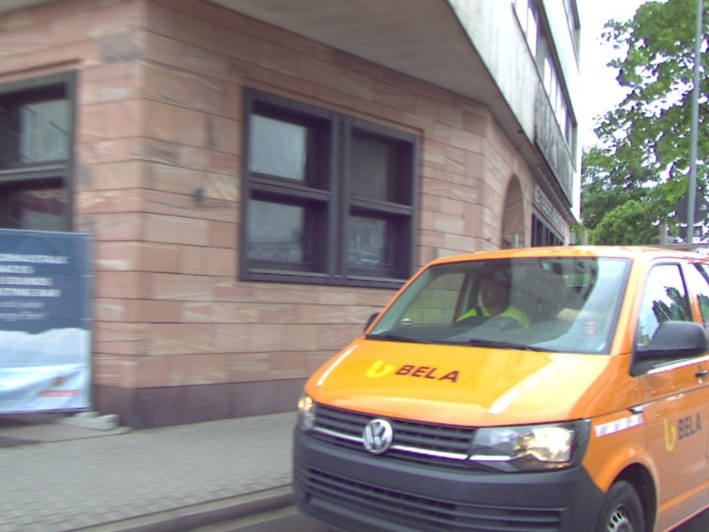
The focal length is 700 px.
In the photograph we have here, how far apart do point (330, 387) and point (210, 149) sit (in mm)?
4220

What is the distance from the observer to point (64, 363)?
22.6ft

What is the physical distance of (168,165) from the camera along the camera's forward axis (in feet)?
24.0

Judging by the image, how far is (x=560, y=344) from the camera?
156 inches

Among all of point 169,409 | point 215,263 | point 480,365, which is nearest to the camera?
point 480,365

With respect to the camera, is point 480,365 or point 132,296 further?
point 132,296

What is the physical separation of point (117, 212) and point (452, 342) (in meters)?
4.32

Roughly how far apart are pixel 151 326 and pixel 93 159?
186 centimetres

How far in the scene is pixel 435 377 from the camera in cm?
389

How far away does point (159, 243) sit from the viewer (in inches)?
284

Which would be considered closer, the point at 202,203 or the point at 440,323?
the point at 440,323

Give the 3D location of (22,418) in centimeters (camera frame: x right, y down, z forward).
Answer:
(-357, 157, 706)

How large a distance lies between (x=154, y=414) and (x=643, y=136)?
59.0 feet

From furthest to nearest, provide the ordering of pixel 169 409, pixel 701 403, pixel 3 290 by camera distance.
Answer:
pixel 169 409 → pixel 3 290 → pixel 701 403

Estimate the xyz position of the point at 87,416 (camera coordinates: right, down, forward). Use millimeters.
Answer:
(-2754, 1499, 6885)

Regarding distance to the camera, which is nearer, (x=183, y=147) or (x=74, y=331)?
(x=74, y=331)

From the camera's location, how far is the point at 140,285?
7027 mm

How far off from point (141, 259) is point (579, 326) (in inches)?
177

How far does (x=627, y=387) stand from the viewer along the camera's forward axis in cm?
379

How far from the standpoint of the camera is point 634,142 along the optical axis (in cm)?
2036

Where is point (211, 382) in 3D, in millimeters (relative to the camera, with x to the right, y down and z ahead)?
(-1594, 1252, 7641)

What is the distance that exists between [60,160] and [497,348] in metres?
5.76

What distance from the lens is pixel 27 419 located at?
7015 millimetres
